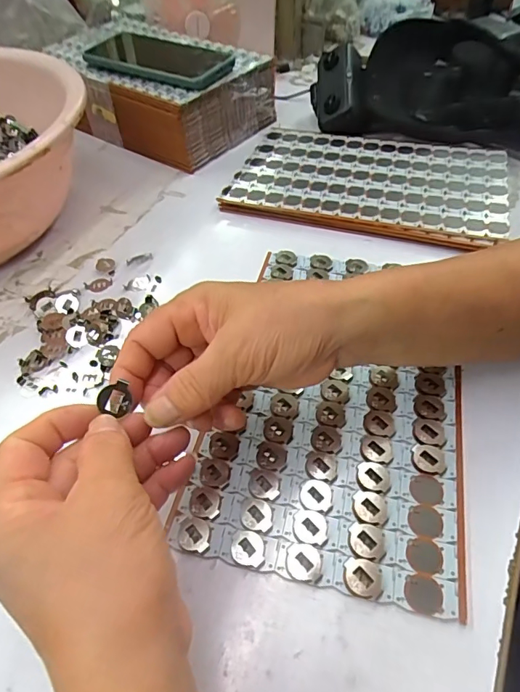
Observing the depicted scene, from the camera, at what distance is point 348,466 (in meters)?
0.27

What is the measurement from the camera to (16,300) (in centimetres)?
38.4

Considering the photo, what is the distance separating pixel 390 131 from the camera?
1.707 ft

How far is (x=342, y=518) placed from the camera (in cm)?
25.4

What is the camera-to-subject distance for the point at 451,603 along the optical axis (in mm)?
225

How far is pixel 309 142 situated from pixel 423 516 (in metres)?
0.41

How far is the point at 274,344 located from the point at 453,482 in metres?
0.14

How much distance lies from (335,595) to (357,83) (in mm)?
509

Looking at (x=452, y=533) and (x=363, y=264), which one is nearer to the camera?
(x=452, y=533)

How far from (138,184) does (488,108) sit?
0.39 m

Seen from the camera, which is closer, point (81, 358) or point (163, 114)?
point (81, 358)

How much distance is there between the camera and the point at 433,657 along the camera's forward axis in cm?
21.4

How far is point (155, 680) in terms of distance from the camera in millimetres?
146

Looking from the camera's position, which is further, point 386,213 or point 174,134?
point 174,134

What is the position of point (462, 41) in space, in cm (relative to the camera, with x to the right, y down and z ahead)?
(23.4, -35.3, 53.2)

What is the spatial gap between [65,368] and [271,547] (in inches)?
7.67

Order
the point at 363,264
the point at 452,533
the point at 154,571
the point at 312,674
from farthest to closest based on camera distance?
the point at 363,264
the point at 452,533
the point at 312,674
the point at 154,571

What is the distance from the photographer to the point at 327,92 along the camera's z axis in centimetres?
52.4

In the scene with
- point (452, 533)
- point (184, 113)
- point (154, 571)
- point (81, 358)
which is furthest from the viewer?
point (184, 113)

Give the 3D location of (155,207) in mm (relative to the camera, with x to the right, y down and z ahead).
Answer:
(-106, -140, 463)

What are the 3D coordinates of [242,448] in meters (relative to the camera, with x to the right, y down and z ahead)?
(-0.011, 0.064, 0.284)

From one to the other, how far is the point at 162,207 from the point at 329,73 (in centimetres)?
25.6

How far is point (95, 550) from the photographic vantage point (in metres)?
0.16
